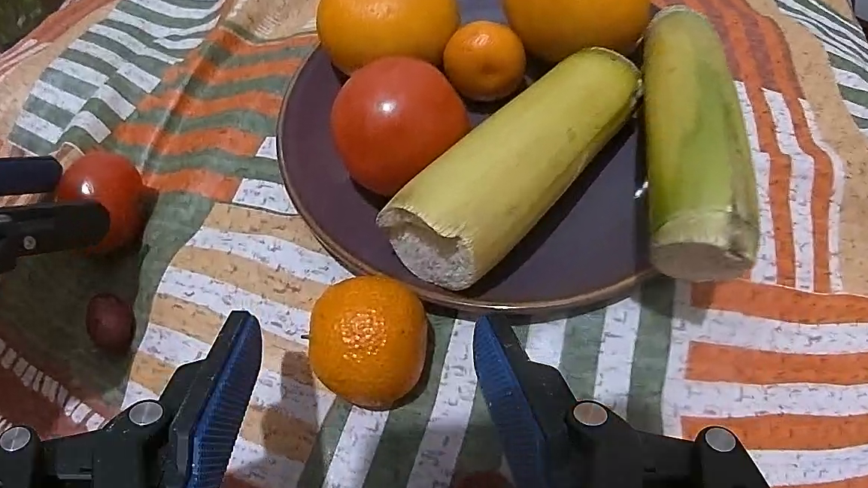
Measure how far the tomato near (x=399, y=123) and the dark plate near (x=551, y=285) are from each other.
Answer: around 7.0 cm
Depth estimate for the tomato, please.
Answer: around 14.8 cm
Tell me how wide the loose mandarin near (x=368, y=341) is.
Answer: around 3.3 cm
Which is farther from the spot the photo was taken from, the small mandarin near (x=485, y=59) or the loose mandarin near (x=368, y=341)?
Answer: the small mandarin
